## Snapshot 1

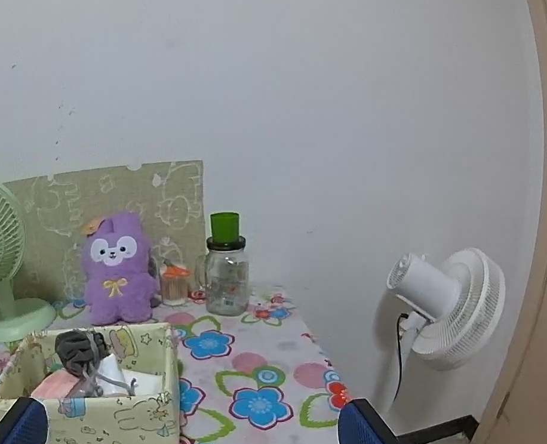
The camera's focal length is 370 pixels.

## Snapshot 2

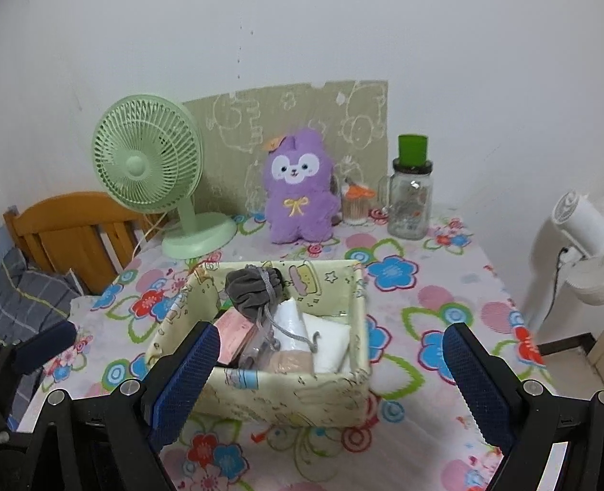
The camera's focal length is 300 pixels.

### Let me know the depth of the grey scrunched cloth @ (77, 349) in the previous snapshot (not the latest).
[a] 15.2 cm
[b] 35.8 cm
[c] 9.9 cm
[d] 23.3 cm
b

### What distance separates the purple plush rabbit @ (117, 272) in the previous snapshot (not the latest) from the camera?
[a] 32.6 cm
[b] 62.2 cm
b

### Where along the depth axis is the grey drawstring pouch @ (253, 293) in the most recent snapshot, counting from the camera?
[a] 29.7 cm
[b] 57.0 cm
a

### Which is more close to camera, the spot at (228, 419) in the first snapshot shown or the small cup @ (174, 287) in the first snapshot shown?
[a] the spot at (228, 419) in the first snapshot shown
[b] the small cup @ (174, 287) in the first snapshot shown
a

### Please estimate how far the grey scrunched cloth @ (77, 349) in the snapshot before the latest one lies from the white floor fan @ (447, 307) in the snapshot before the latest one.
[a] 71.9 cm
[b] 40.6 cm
a

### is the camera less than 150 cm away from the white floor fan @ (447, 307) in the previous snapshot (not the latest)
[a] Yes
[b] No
a

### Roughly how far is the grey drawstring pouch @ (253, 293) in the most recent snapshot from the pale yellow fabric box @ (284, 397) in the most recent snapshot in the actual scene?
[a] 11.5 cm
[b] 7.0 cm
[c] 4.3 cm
a

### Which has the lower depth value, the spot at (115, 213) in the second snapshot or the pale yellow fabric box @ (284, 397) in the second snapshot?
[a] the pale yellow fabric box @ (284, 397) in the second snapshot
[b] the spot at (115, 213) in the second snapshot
a

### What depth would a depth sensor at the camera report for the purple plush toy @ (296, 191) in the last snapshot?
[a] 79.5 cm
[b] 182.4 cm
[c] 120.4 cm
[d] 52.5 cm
d

